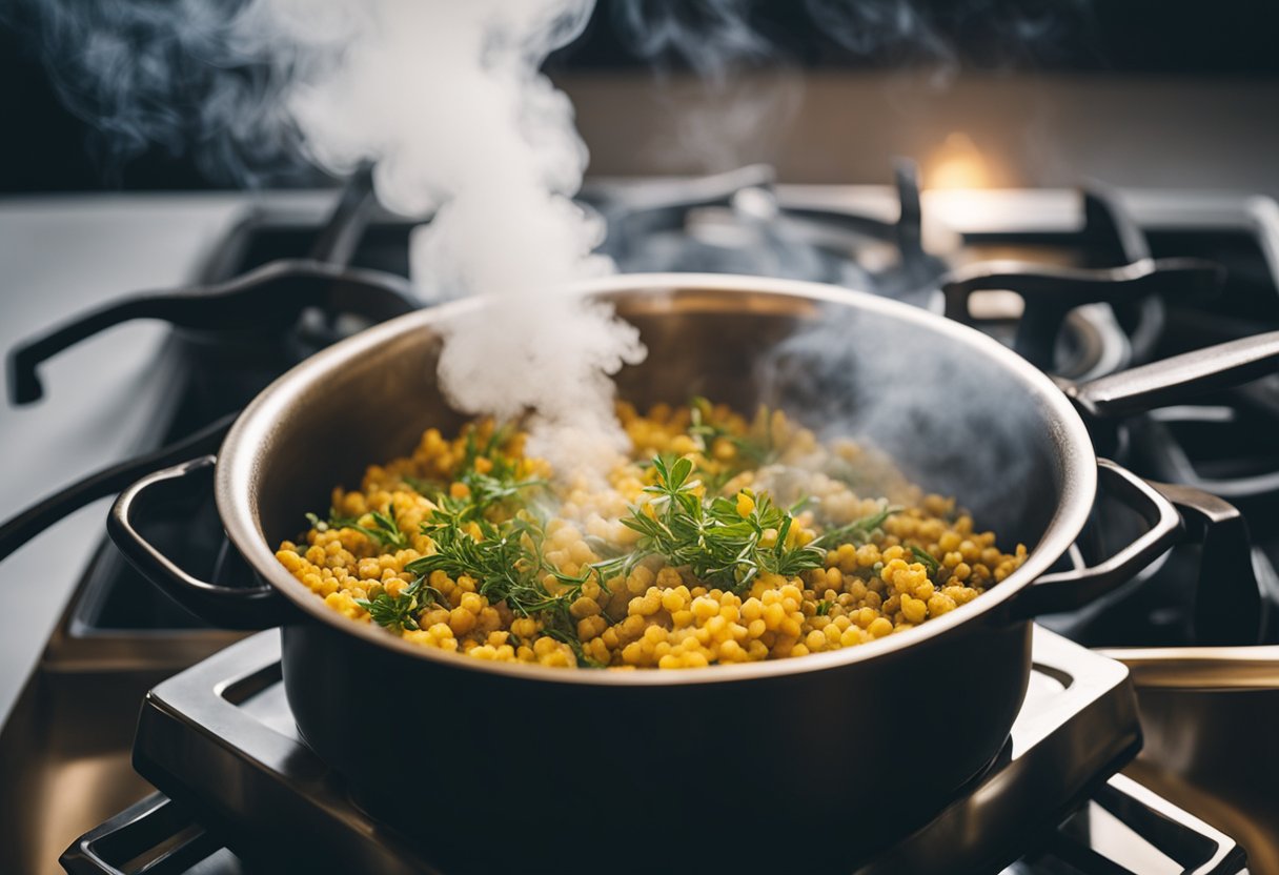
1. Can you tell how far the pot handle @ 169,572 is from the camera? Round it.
roughly 17 inches
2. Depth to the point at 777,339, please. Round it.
roughly 23 inches
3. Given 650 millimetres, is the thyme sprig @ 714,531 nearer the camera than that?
yes
